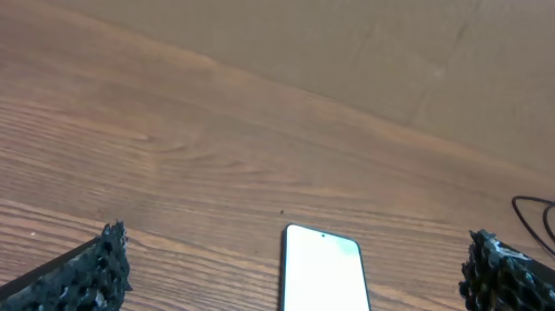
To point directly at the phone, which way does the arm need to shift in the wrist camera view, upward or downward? Down.
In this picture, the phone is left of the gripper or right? Right.
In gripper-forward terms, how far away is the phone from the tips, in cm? 14cm.
